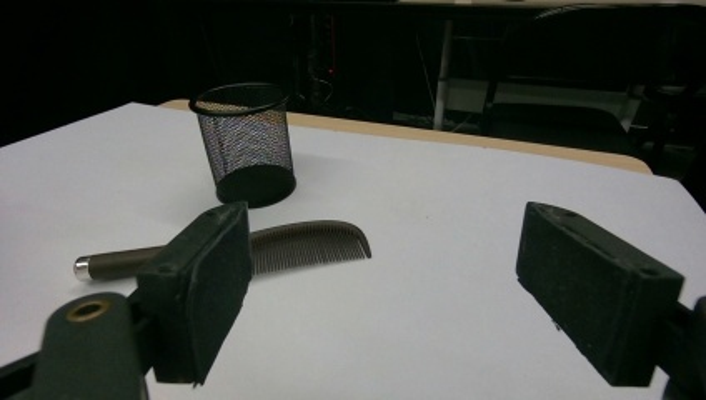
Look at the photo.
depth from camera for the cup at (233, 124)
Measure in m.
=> About 0.31 m.
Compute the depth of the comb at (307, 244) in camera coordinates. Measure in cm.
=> About 30 cm.
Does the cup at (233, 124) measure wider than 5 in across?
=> Nope.
